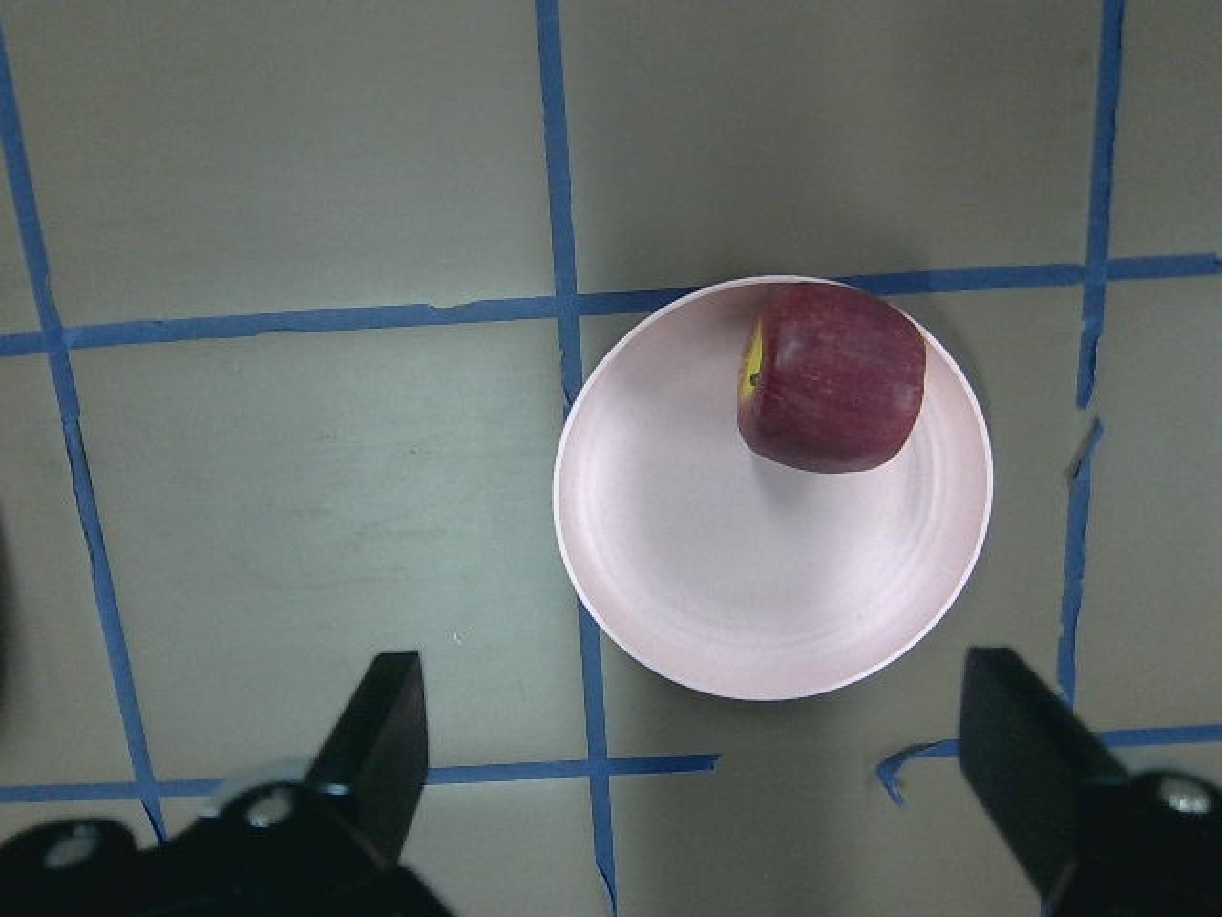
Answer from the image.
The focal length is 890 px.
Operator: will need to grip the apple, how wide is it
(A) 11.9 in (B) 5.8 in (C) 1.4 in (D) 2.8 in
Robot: D
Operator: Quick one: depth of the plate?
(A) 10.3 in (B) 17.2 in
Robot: B
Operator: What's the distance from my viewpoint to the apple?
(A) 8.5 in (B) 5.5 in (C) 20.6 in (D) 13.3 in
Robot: D
